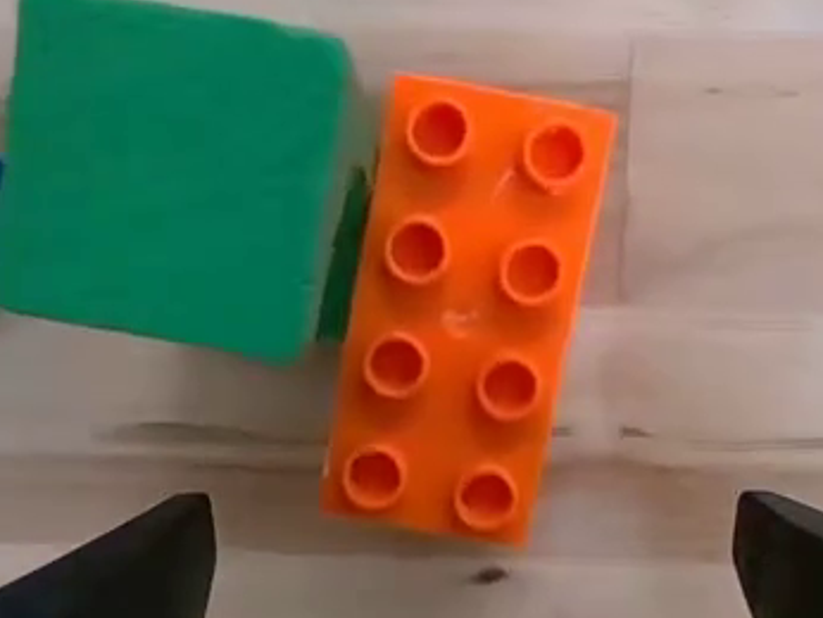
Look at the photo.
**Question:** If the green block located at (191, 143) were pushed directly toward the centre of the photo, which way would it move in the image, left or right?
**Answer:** right

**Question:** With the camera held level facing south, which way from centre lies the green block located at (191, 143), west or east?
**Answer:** east

